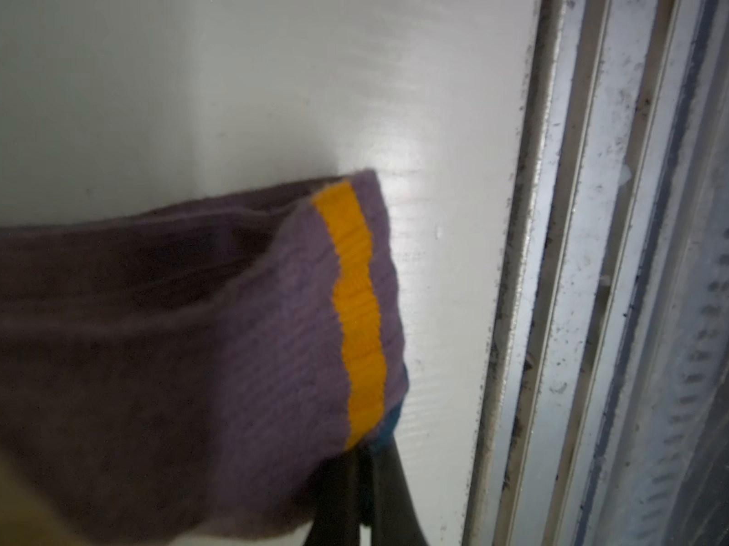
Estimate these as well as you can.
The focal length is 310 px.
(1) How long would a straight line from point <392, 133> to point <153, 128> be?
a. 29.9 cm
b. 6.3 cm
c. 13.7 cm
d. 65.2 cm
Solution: b. 6.3 cm
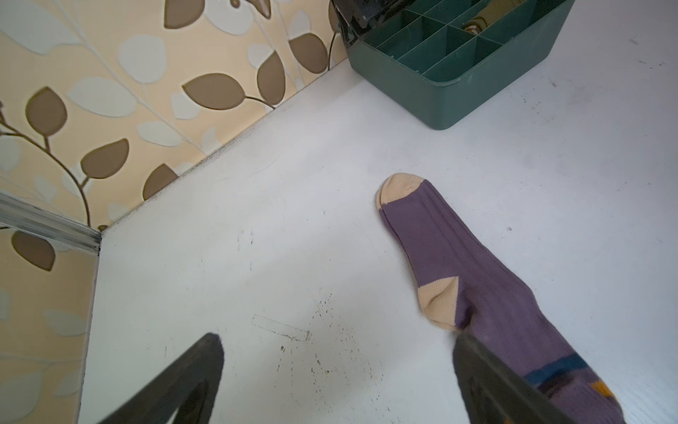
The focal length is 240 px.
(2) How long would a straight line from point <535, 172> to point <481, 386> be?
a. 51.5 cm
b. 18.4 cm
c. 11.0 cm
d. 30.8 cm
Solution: d. 30.8 cm
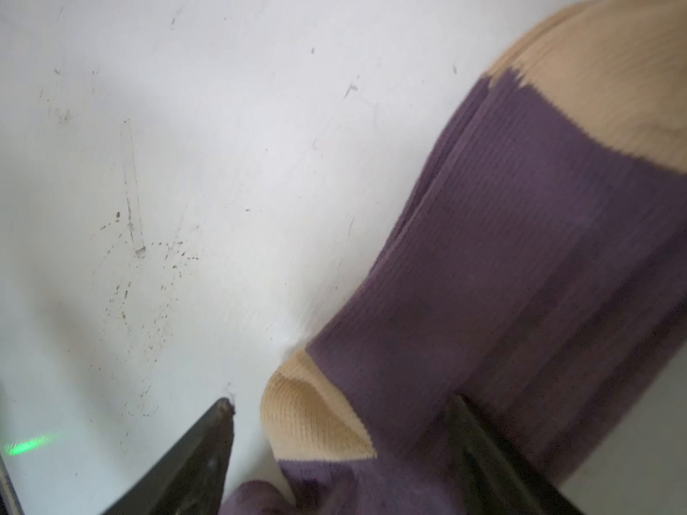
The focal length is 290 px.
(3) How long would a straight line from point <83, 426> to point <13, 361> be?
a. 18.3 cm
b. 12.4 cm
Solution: b. 12.4 cm
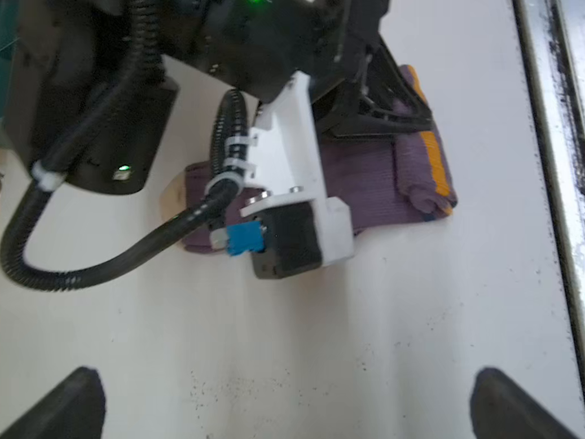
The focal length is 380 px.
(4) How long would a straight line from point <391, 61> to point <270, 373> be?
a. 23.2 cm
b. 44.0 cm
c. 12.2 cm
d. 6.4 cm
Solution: a. 23.2 cm
